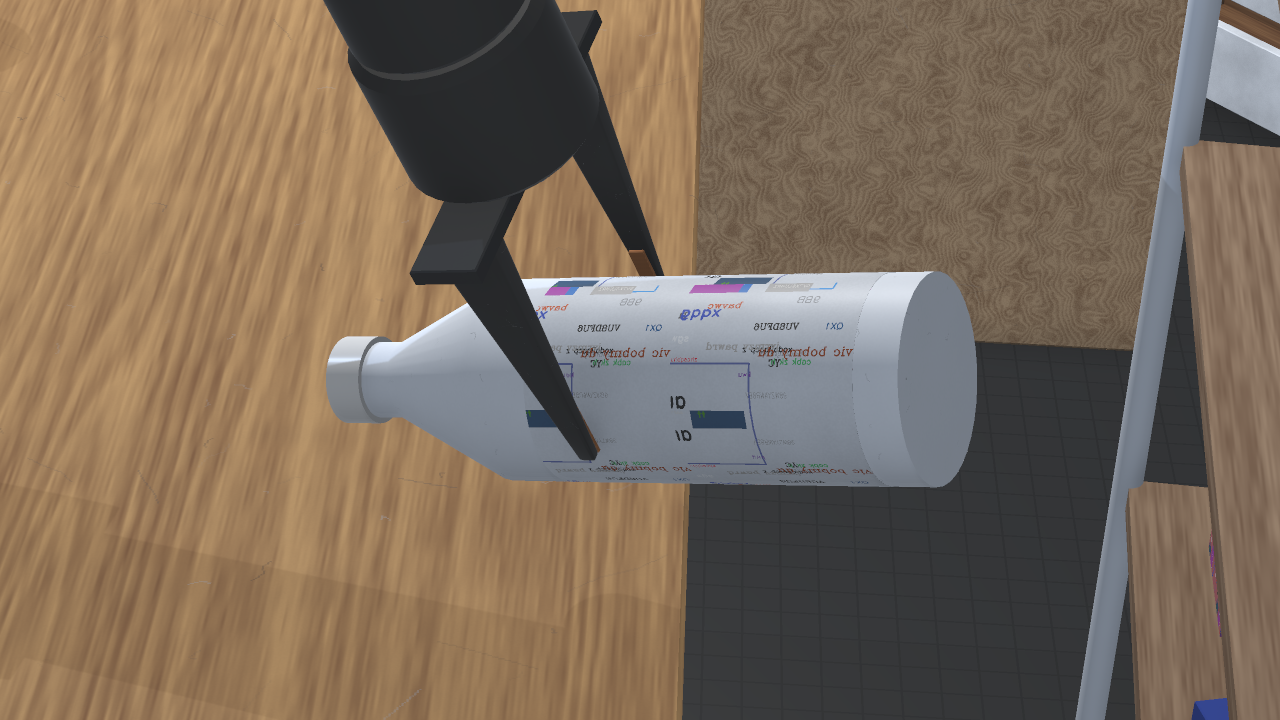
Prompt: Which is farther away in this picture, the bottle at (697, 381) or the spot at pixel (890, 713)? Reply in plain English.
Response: My answer is the spot at pixel (890, 713).

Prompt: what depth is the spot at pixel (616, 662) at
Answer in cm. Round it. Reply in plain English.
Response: Looks like 107 cm.

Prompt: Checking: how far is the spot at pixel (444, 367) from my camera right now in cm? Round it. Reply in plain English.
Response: I'd estimate 102 cm.

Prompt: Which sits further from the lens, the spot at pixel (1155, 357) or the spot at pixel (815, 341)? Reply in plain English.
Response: The spot at pixel (1155, 357) is further away.

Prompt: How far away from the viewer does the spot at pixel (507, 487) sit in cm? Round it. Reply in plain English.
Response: Its depth is about 116 cm.

